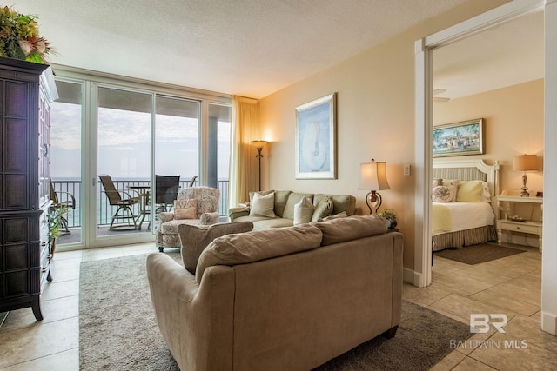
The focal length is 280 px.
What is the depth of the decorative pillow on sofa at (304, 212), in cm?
371.1
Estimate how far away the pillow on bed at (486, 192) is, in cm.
503.1
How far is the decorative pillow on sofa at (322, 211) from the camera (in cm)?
350.0
